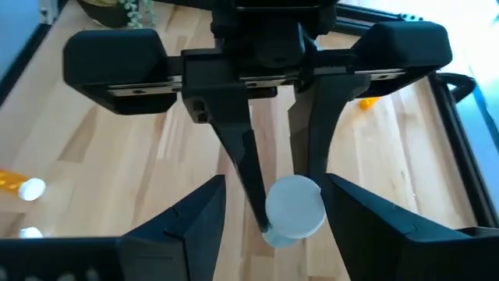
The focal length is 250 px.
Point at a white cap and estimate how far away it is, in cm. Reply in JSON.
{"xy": [32, 190], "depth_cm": 30.1}
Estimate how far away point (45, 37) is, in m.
0.423
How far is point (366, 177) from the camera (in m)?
0.396
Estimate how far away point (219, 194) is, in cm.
8.7
